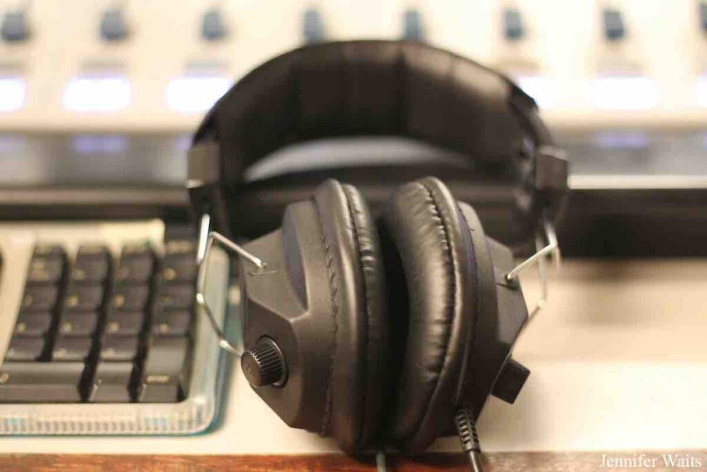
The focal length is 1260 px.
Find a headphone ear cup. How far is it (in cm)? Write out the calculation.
Position in the image: (429, 309)
Endpoints: (426, 447), (431, 177)
Apparent size = sqrt((431 - 426)^2 + (447 - 177)^2) = 270 px
Physical size ≈ 10.8 cm
Depth = focal length * physical size / apparent size = 1260 * 10.8 / 270 = 50.4 cm
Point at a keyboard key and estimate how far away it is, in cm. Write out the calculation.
Position in the image: (165, 372)
Endpoints: (155, 402), (176, 337)
Apparent size = sqrt((176 - 155)^2 + (402 - 337)^2) = 68 px
Physical size ≈ 3.0 cm
Depth = focal length * physical size / apparent size = 1260 * 3.0 / 68 = 55.6 cm
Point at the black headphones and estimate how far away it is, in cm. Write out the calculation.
Position in the image: (383, 273)
Endpoints: (357, 41), (400, 448)
Apparent size = sqrt((400 - 357)^2 + (448 - 41)^2) = 409 px
Physical size ≈ 17.0 cm
Depth = focal length * physical size / apparent size = 1260 * 17.0 / 409 = 52.4 cm
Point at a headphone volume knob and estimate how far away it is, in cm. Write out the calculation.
Position in the image: (264, 364)
Endpoints: (257, 343), (275, 385)
Apparent size = sqrt((275 - 257)^2 + (385 - 343)^2) = 46 px
Physical size ≈ 1.9 cm
Depth = focal length * physical size / apparent size = 1260 * 1.9 / 46 = 52.0 cm
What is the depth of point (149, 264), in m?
0.60
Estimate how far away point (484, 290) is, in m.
0.51
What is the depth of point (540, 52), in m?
0.66
